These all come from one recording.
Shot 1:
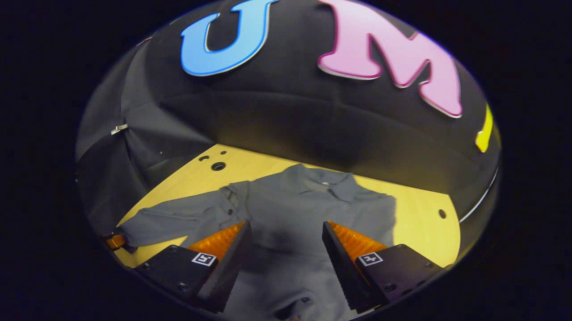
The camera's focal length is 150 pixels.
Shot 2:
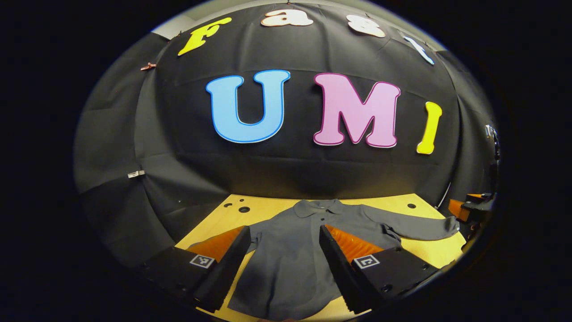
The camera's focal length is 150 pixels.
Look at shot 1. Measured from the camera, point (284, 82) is 26 cm away.
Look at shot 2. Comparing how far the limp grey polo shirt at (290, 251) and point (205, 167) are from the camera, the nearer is the limp grey polo shirt at (290, 251).
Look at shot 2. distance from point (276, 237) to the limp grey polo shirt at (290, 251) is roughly 8 cm
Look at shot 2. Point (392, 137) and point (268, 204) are 65 cm apart.
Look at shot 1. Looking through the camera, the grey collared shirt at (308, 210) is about 29 cm away.
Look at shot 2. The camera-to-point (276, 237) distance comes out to 41 cm.
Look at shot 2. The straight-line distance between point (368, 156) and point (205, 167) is 75 cm.
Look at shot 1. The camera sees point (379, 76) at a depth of 18 cm.
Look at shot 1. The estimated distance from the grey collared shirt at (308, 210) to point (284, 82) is 31 cm.
